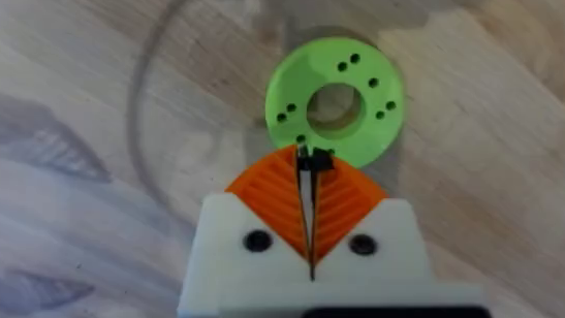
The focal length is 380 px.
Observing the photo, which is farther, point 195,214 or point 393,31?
point 195,214

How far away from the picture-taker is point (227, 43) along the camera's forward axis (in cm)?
23.1

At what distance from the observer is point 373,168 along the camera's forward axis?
0.270 meters

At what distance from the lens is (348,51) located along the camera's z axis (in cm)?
21.5

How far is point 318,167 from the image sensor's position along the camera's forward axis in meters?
0.182

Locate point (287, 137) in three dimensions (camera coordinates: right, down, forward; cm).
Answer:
(0.3, -1.3, 23.8)

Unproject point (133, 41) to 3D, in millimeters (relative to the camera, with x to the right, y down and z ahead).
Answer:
(-90, -71, 230)

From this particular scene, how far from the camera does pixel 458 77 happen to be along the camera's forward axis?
0.243 m

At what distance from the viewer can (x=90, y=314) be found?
321mm

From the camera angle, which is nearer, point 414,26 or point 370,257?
point 370,257

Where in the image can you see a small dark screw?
(309, 156)

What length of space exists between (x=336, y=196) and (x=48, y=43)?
0.639ft

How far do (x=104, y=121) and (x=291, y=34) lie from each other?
134 mm

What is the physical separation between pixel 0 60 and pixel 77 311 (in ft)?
0.661

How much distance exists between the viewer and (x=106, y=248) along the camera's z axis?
0.965 ft

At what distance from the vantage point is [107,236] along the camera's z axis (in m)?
0.290

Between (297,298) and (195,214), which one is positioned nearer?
(297,298)

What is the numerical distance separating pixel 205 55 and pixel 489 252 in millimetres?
268
